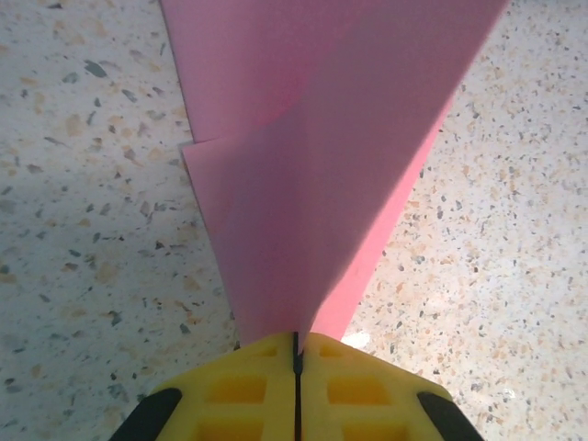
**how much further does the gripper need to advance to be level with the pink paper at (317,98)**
5.0 centimetres forward.

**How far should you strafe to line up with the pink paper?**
Probably 0.5 centimetres to the right.

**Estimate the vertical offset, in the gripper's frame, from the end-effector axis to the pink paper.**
Target offset 5.6 centimetres up.

